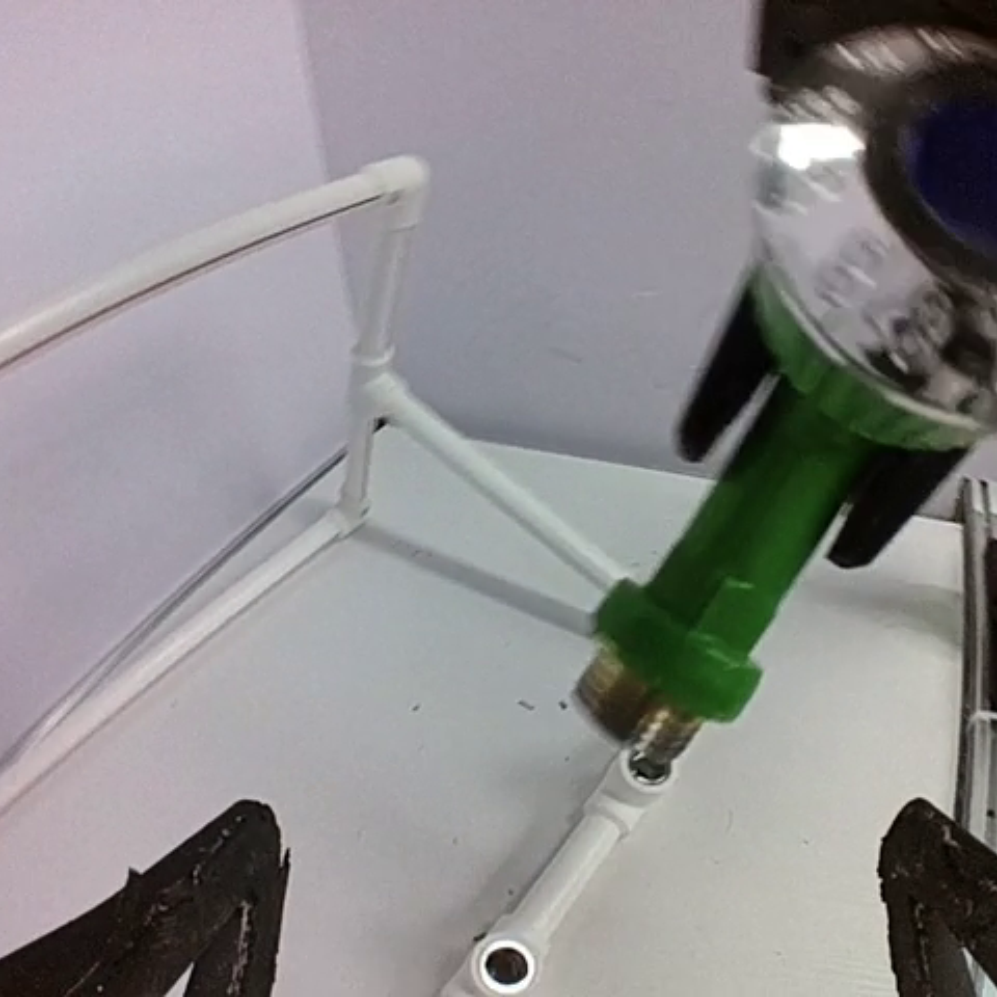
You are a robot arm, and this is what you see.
Up/down (gripper camera) from the gripper axis to the green faucet seen at 763,561 - Up.
the green faucet seen at 763,561 left or right of hand - Right.
end effector to the green faucet seen at 763,561 axial - 3cm.
